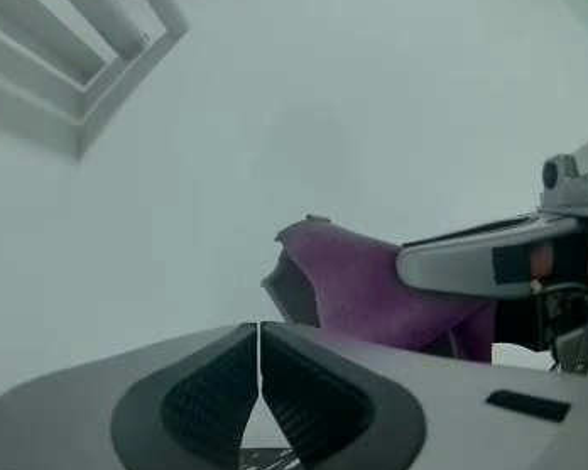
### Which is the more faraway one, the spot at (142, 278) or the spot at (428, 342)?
spot at (142, 278)

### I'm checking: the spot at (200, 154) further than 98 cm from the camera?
nope

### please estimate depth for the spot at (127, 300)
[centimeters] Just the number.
68.7

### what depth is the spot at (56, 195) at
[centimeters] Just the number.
61.9

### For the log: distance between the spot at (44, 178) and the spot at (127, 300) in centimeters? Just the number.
48.1

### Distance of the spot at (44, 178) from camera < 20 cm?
nope

